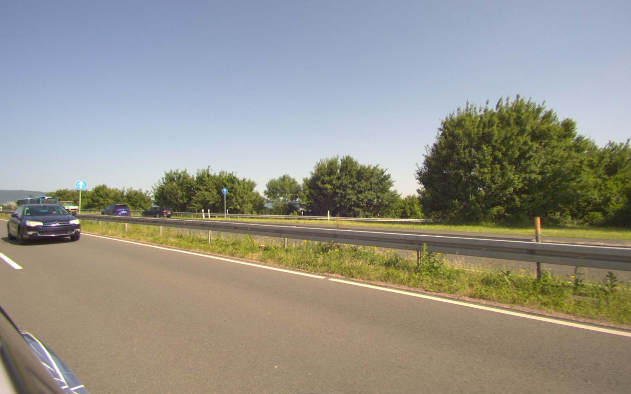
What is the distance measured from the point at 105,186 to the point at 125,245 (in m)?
69.8

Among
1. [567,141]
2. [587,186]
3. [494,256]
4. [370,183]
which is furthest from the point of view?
[370,183]

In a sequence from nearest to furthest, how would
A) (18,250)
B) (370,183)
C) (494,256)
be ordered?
(494,256) < (18,250) < (370,183)

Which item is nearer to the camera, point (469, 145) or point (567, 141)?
point (469, 145)

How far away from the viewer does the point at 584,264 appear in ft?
15.7

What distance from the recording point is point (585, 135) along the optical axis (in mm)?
26434

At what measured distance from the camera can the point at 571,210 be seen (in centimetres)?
2825

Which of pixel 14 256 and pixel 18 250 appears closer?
pixel 14 256

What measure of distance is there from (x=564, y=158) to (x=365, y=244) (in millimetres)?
24962

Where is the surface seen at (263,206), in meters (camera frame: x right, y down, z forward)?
(-7.12, 1.51, 49.48)

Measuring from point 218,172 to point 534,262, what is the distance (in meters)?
47.2

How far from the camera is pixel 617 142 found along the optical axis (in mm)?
37212

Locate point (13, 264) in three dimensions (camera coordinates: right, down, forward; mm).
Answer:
(-7330, 1639, 8106)

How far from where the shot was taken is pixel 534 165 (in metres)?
24.0

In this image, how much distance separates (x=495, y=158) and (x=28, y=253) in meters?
26.9

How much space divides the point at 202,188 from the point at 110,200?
2732cm

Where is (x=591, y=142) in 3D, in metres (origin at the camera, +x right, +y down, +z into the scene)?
(23.75, -4.42, 27.71)

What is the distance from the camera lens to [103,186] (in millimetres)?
69933

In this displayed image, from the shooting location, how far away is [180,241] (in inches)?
488

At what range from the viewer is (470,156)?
82.1ft

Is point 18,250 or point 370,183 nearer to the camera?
point 18,250

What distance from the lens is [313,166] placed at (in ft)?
155

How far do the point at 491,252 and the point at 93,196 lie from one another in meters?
80.5
